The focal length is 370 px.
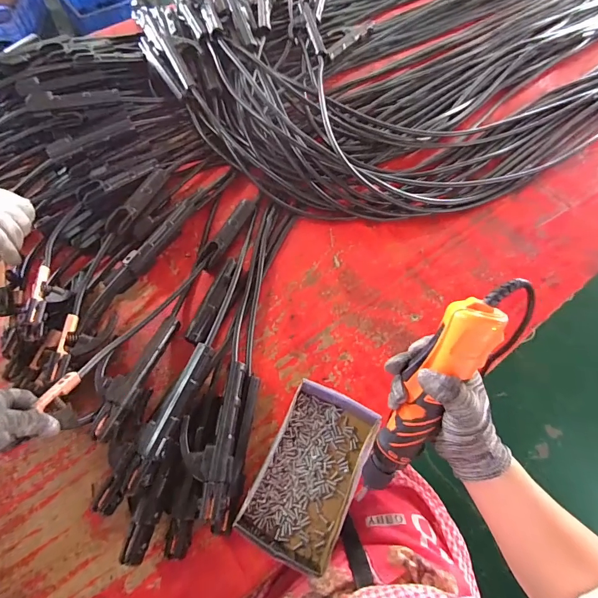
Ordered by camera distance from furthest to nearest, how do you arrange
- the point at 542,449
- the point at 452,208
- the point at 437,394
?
the point at 542,449 → the point at 452,208 → the point at 437,394

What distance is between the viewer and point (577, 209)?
0.693 m

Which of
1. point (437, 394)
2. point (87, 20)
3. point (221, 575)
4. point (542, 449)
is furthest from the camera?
point (87, 20)

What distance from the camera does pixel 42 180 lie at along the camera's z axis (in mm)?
670

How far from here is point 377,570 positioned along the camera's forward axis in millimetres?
458

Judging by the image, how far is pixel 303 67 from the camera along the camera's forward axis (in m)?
0.803

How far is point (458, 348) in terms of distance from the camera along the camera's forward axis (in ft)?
1.041

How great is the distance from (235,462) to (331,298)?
0.958 ft

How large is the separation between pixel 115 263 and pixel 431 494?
2.119ft

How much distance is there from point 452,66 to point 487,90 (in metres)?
0.099

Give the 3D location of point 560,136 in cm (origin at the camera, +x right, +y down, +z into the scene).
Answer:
(53.4, -33.2, 75.2)

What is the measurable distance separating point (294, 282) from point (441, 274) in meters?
0.257

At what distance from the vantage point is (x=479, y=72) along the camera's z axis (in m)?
0.821

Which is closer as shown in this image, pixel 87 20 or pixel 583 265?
pixel 583 265

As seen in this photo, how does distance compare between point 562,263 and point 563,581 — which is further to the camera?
point 562,263

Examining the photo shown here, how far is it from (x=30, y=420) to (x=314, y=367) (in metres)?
0.355

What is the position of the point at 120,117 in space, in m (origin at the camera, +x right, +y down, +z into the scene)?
(-0.350, -0.354, 0.719)

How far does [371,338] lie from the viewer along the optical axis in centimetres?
59.7

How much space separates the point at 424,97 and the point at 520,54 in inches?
10.30

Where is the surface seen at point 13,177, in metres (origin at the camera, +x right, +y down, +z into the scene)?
(-0.542, -0.230, 0.699)

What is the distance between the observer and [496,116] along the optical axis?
2.612 ft

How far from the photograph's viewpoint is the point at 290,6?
35.07 inches

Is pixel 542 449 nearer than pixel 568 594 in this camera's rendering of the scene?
No
